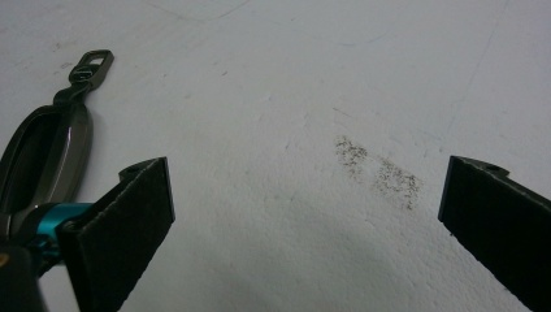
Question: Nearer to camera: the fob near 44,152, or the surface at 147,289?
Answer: surface at 147,289

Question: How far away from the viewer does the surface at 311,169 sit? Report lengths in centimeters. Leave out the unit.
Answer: 15.4

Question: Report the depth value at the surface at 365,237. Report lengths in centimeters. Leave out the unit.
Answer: 13.2

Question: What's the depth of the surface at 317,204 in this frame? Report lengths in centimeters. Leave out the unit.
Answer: 14.2

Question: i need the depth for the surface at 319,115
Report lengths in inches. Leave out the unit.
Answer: 7.0

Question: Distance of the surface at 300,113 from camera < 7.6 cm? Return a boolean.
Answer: false

